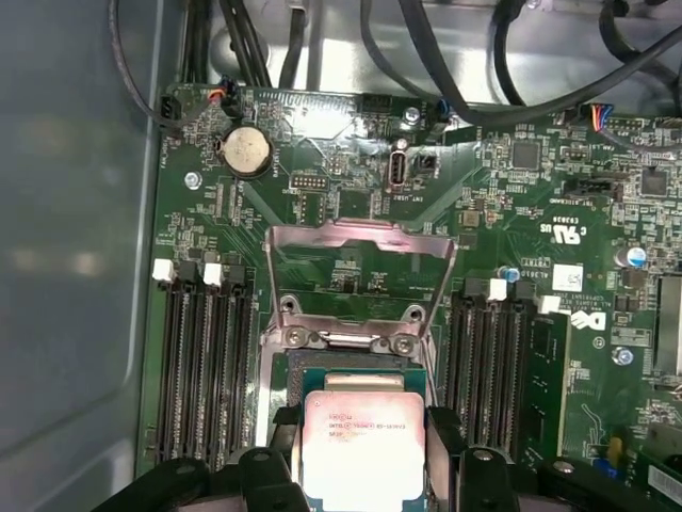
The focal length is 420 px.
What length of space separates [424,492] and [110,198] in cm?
15.6

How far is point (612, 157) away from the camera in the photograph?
187mm

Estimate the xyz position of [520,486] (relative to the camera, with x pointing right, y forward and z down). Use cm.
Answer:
(4.4, 10.2, 5.5)

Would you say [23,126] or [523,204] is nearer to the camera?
[23,126]

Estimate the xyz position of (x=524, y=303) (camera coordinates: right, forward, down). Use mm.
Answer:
(77, 175, 18)

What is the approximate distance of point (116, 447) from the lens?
6.91 inches

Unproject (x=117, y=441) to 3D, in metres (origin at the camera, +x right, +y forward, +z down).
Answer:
(-0.094, 0.176, 0.076)

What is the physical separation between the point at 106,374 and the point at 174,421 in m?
0.039

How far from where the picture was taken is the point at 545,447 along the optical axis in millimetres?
161

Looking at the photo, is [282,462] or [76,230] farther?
[76,230]

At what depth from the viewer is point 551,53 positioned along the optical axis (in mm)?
202

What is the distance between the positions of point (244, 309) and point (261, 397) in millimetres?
39

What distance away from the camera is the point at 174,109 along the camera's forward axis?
180mm

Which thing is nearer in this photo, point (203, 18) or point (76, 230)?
point (76, 230)

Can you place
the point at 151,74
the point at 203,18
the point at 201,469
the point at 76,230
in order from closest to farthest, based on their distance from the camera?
the point at 201,469, the point at 76,230, the point at 151,74, the point at 203,18

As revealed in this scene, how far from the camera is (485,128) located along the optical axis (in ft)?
0.618

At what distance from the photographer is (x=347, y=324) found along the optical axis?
184mm

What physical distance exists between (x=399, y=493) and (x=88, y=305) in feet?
0.419

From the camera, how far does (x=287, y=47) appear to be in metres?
0.205

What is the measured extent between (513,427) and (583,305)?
62mm

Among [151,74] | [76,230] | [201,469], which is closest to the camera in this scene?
[201,469]

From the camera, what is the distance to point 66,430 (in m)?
0.142

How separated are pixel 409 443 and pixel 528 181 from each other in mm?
123
